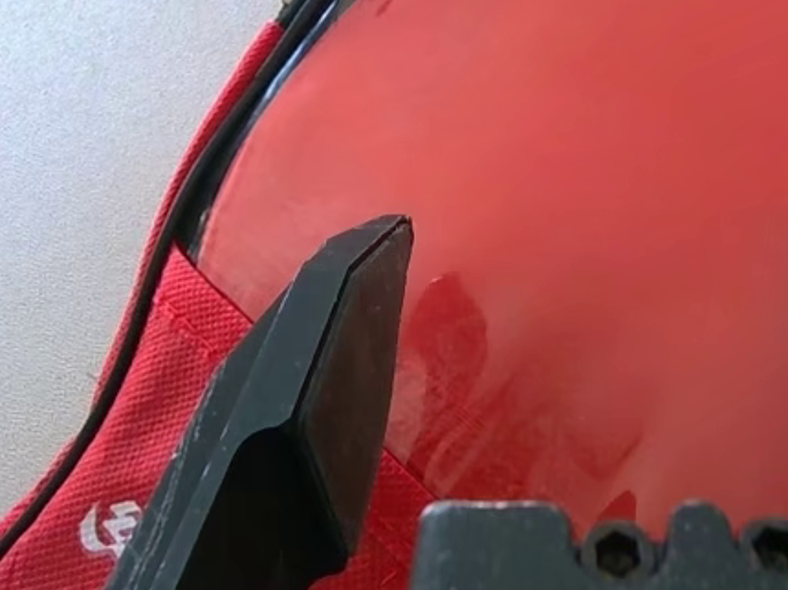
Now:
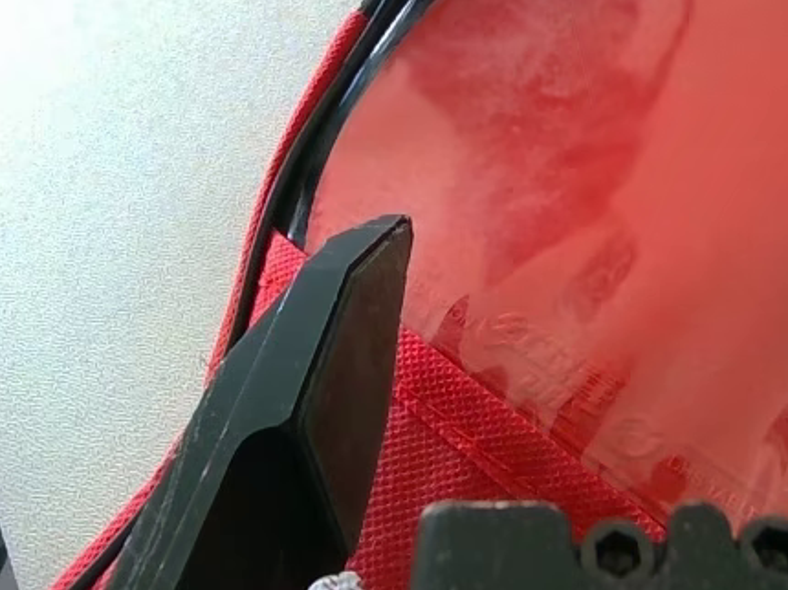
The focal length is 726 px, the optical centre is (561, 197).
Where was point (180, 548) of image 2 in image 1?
on the gripper
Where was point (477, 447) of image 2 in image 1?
hidden
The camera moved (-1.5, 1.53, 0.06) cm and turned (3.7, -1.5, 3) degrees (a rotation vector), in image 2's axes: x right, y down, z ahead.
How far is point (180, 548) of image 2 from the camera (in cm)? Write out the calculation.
In image 1: it moves with the camera, so can't triangulate
Depth ≈ 6.3 cm
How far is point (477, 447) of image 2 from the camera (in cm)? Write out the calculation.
In image 1: hidden, so can't triangulate
Depth ≈ 12.1 cm
